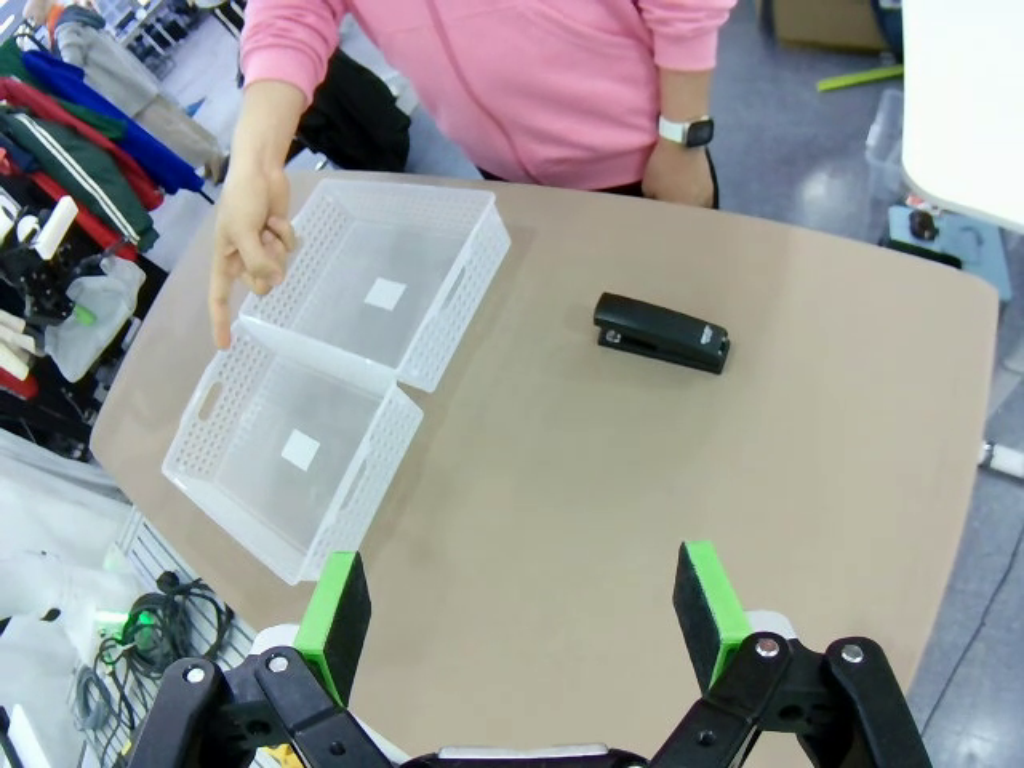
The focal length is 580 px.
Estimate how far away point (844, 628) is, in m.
0.362
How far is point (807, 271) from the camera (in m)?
0.480
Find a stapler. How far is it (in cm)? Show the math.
Location: (661, 332)
Endpoints: (594, 316), (728, 350)
Size in the image = sqrt((728 - 594)**2 + (350 - 316)**2) = 138 px
Real size ~ 11.6 cm
Depth = focal length * real size / size in the image = 580 * 11.6 / 138 = 48.8 cm
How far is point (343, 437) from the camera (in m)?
0.614
